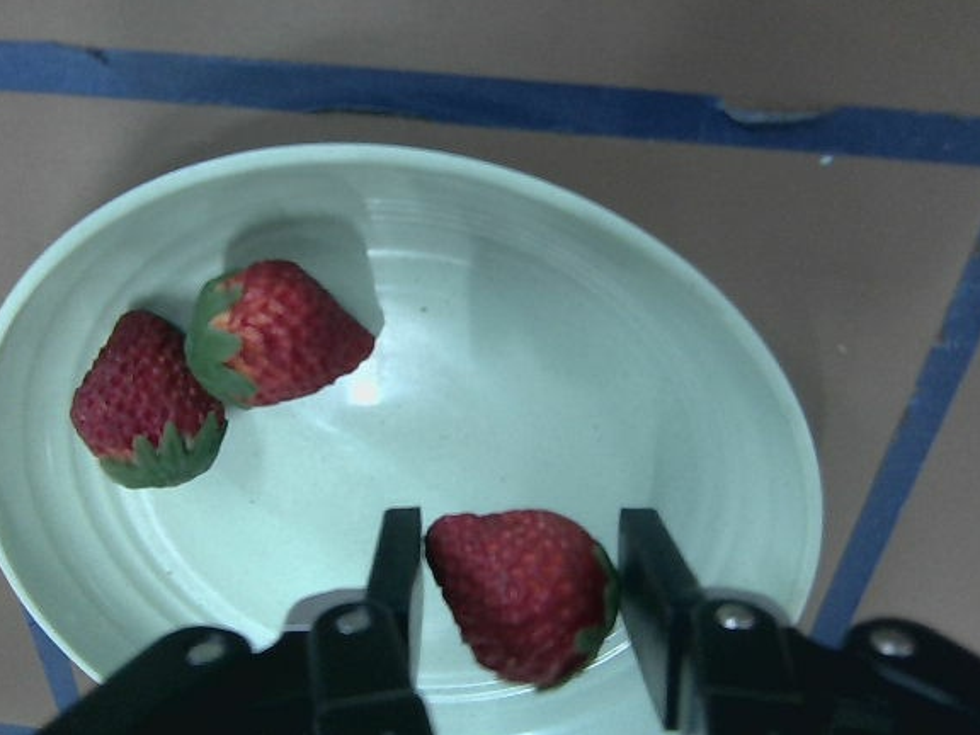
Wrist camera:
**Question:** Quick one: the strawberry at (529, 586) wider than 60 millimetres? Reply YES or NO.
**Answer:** NO

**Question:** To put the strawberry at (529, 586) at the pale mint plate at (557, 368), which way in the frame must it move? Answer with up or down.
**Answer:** Up

